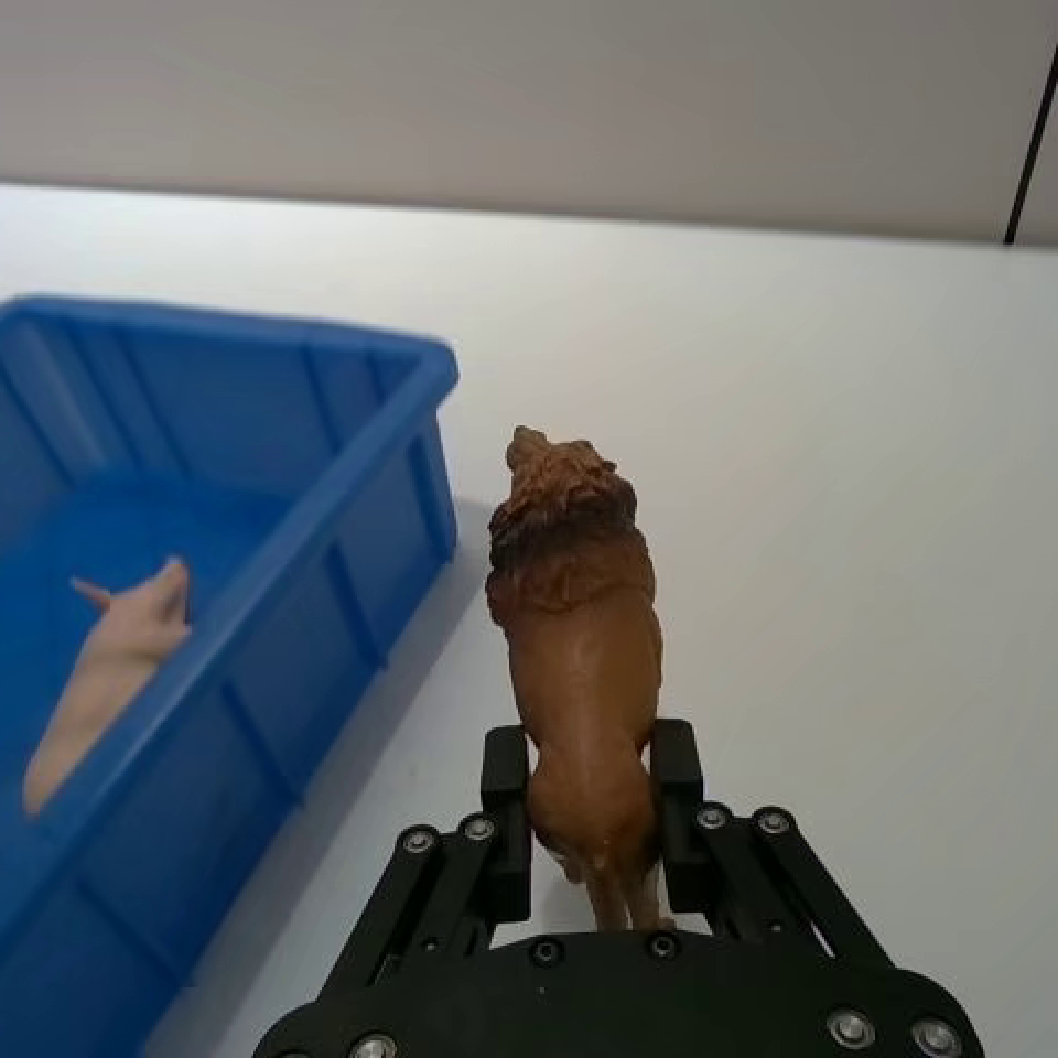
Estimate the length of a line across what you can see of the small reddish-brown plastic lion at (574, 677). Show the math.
Physical span ≈ 2.8 cm
Edges: (512, 685), (661, 667)
Span in the image = √((661 - 512)² + (685 - 667)²) = 150 px
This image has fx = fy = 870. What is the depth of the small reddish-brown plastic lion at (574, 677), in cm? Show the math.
Depth = focal length × physical span / span in the image = 870 × 2.8 / 150 = 16.2 cm
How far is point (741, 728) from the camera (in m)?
0.240
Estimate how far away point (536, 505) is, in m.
0.169
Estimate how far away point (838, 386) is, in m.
0.354
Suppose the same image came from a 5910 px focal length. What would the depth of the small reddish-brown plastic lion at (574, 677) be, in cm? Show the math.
Depth = focal length × physical span / span in the image = 5910 × 2.8 / 150 = 110.3 cm
